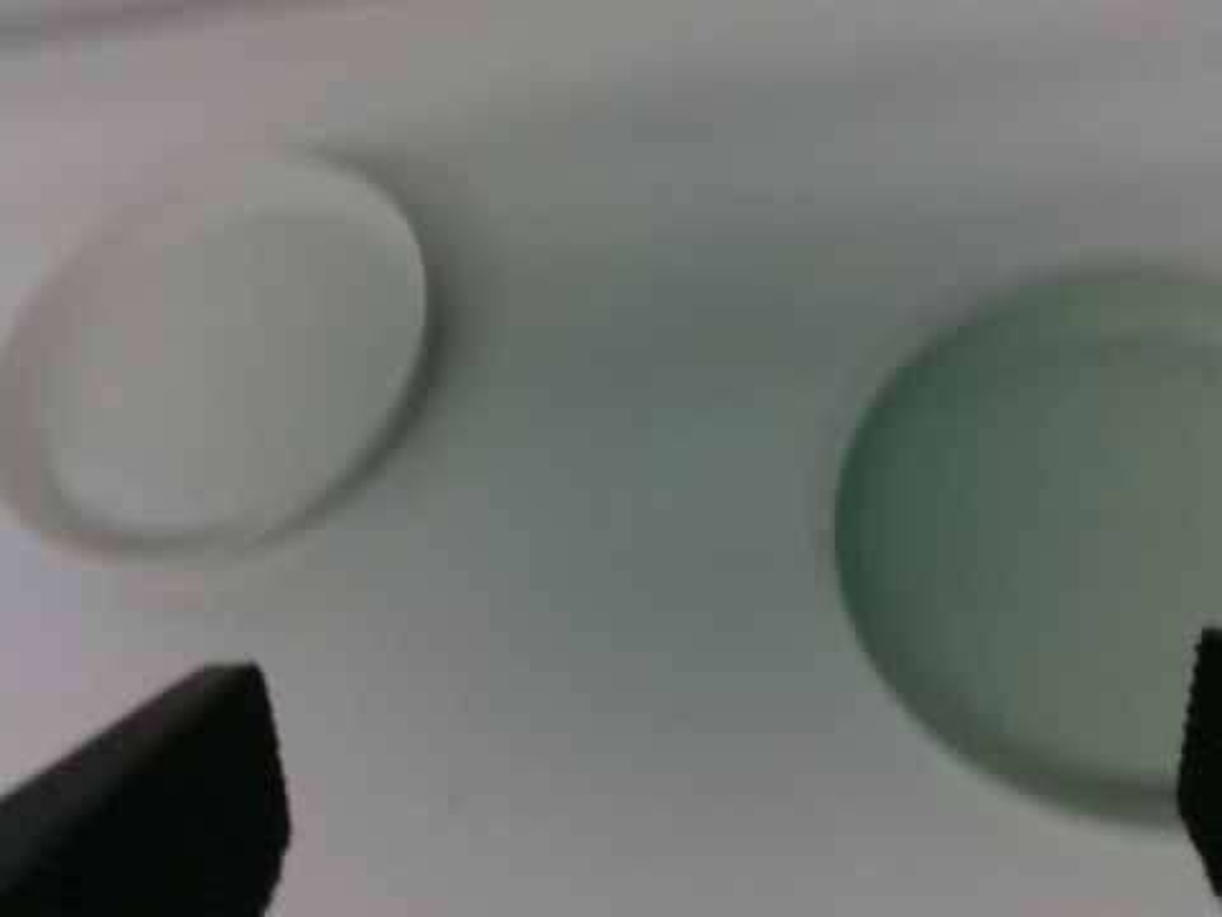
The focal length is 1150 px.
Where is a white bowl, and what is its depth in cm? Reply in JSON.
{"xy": [207, 350], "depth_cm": 47.3}
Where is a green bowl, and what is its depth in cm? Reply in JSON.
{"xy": [1164, 526], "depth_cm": 37.1}
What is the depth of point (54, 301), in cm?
49.1
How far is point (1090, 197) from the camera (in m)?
0.427
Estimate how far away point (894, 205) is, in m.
0.443
